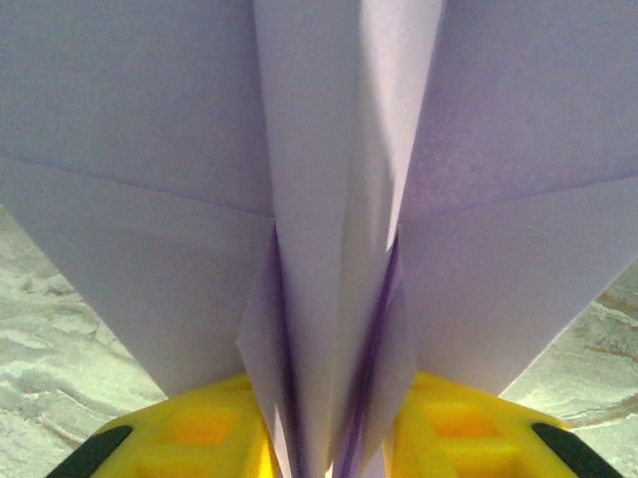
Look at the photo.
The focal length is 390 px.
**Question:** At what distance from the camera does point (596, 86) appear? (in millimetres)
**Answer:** 83 mm

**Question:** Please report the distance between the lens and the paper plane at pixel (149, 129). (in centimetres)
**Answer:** 8.5 cm

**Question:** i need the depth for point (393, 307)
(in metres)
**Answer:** 0.083 m

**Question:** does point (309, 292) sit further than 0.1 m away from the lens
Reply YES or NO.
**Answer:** NO

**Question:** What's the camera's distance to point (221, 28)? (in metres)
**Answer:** 0.080 m

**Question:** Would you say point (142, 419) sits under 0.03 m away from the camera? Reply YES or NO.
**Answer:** NO

